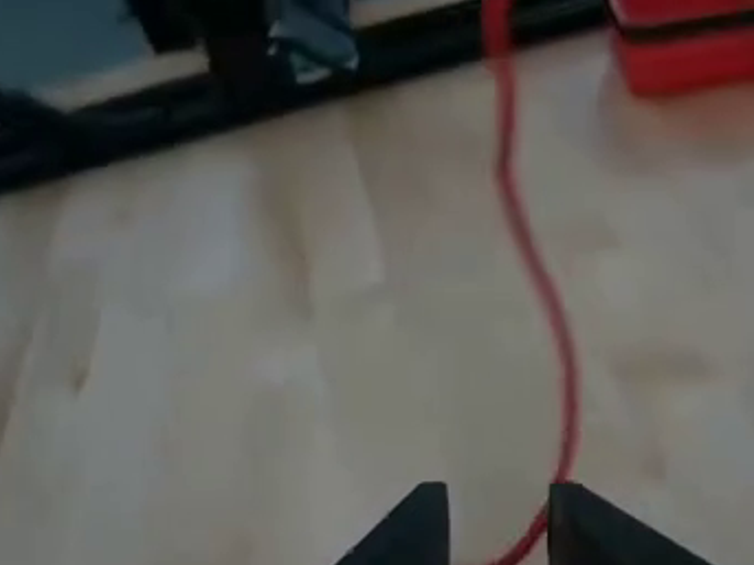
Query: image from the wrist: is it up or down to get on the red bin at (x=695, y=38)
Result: Up
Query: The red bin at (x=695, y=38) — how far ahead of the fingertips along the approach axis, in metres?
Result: Approx. 0.382 m
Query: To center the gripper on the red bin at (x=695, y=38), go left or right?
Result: Right
